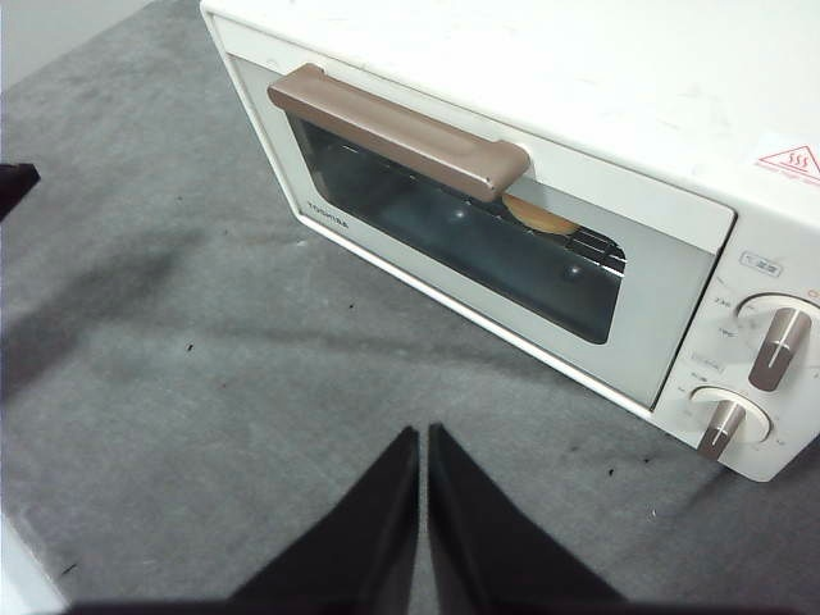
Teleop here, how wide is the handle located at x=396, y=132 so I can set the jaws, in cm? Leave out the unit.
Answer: 2.5
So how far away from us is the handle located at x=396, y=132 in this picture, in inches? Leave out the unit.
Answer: 9.8
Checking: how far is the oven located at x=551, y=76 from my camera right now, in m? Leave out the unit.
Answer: 0.235
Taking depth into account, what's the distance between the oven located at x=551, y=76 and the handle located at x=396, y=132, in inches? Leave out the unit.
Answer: 2.7
